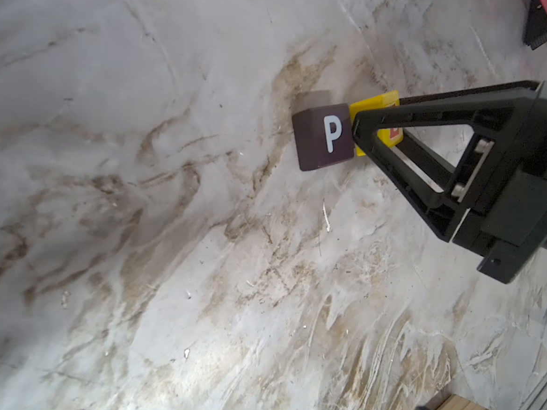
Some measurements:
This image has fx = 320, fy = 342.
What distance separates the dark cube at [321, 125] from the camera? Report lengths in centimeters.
It's about 16.6 cm away.
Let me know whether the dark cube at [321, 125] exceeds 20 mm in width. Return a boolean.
True
